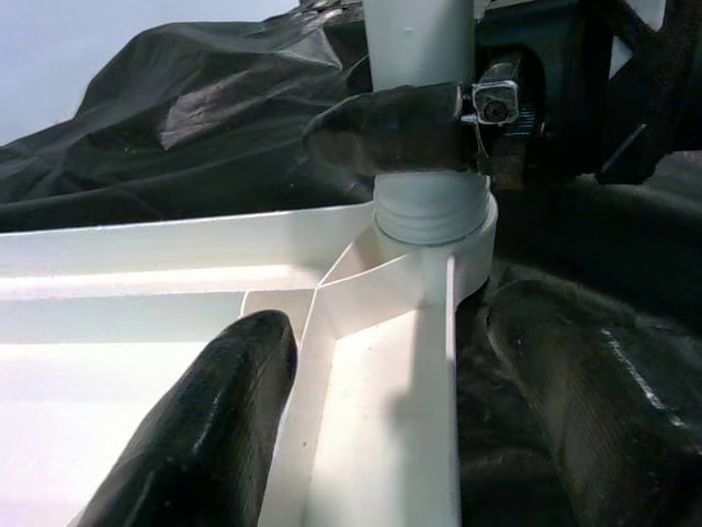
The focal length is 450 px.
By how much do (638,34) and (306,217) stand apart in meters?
0.136

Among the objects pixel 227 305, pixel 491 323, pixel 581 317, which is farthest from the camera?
pixel 227 305

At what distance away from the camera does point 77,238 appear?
0.224 meters

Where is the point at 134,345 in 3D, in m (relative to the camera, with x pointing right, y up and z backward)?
(-0.100, -0.035, -0.201)

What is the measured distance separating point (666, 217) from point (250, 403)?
0.207 metres

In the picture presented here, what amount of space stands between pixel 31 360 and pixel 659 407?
0.241 meters

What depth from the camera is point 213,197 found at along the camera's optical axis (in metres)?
0.265

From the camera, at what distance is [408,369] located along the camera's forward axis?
0.540ft

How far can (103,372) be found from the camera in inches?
7.62

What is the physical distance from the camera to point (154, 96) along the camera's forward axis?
384 mm

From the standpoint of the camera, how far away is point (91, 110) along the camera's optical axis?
0.411 m

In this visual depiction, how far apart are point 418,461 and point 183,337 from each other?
11.4 centimetres

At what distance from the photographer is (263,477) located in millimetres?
78

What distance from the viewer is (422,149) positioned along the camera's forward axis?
12.6 centimetres

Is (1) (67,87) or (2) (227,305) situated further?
(1) (67,87)

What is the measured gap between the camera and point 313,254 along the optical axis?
21.2 centimetres

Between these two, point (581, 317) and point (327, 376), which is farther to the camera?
point (327, 376)

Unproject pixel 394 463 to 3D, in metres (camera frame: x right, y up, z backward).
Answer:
(0.012, -0.062, -0.141)

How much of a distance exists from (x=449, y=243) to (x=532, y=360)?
0.307 ft

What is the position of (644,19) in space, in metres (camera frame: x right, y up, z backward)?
(0.065, 0.056, -0.101)

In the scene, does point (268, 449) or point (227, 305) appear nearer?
point (268, 449)

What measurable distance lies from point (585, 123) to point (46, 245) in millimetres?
246

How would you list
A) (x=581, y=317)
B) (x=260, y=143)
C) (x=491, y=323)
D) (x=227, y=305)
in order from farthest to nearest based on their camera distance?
(x=260, y=143)
(x=227, y=305)
(x=491, y=323)
(x=581, y=317)
